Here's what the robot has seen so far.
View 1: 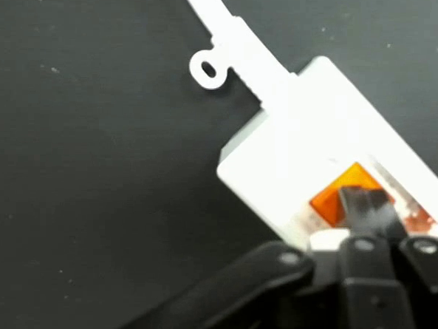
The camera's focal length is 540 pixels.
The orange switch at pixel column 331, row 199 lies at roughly 180 millimetres from the camera.
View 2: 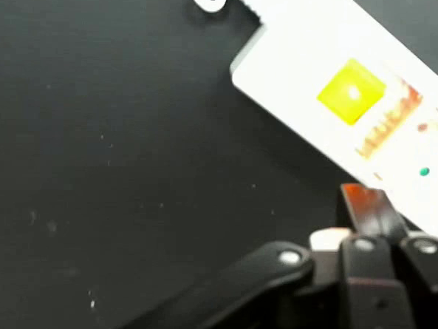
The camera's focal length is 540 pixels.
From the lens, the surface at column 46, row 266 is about 271 millimetres away.
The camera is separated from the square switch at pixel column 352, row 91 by 221 millimetres.
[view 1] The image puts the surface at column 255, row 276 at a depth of 113 millimetres.
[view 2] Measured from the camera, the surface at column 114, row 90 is 238 millimetres away.
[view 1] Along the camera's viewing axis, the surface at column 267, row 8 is 192 millimetres out.
